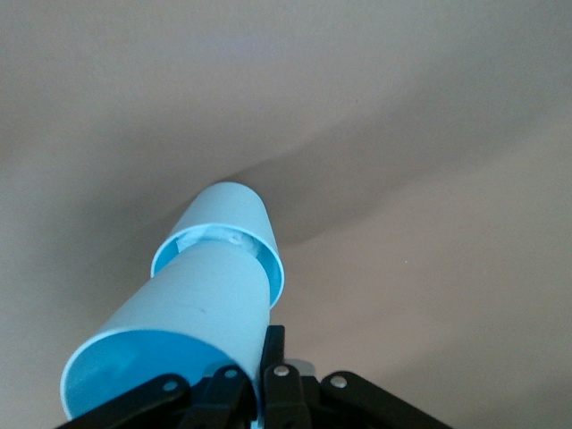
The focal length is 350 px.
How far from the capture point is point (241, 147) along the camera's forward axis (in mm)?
242

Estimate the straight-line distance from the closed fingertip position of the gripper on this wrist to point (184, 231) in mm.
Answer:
67

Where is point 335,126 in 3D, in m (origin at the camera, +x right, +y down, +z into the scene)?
(0.033, -0.062, 0.240)

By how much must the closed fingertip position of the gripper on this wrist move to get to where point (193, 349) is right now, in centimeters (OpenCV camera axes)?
(-3.6, 0.6, 0.6)

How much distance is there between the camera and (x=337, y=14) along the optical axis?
0.21m

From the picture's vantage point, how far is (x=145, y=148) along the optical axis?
0.23m

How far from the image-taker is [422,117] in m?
0.24

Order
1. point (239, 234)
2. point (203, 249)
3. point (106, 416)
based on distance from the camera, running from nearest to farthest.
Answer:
1. point (106, 416)
2. point (203, 249)
3. point (239, 234)

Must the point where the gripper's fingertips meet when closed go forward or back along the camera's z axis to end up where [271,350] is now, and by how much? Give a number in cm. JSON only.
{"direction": "back", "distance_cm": 2.9}

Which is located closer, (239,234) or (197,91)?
(239,234)

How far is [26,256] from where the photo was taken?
10.41 inches

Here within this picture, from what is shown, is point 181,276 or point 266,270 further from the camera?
point 266,270

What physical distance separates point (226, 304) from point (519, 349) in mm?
364

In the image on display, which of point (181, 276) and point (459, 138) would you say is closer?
point (181, 276)

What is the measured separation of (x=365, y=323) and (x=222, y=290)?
0.767 feet

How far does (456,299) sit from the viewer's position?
12.74 inches

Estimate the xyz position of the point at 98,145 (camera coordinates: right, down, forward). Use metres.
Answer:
(-0.127, -0.047, 0.230)

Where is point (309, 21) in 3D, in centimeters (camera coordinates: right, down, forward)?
(1.3, -11.8, 20.8)

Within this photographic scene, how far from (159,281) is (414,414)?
99mm

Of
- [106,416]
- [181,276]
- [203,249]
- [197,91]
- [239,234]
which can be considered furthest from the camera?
[197,91]

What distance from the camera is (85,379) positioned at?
0.424 feet

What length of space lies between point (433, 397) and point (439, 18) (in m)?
0.38

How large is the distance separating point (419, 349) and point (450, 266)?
0.329 ft

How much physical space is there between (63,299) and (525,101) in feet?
1.27

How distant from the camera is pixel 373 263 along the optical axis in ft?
0.98

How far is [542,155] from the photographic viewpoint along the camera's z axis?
262 mm

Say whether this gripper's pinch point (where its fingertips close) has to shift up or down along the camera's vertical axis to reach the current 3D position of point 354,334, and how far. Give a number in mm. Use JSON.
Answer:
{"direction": "down", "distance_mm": 56}
